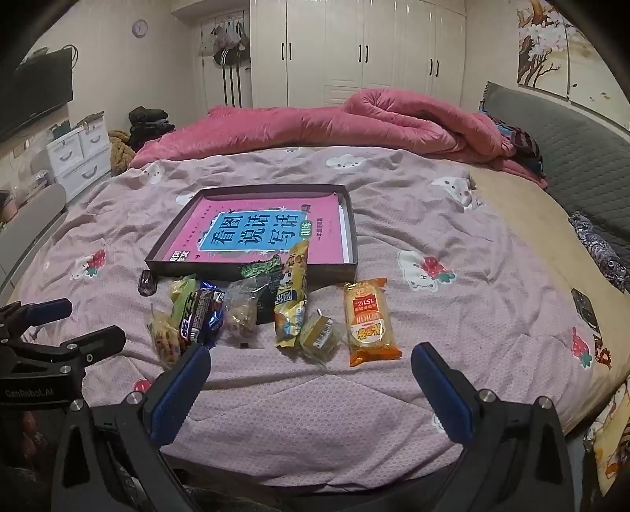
the surface at (417, 266)/the surface at (175, 402) farther from lens: surface at (417, 266)
the surface at (391, 343) depth (from camera) (centimeters): 21.8
line length the surface at (216, 175) to the surface at (287, 211) (centimeters): 23.4
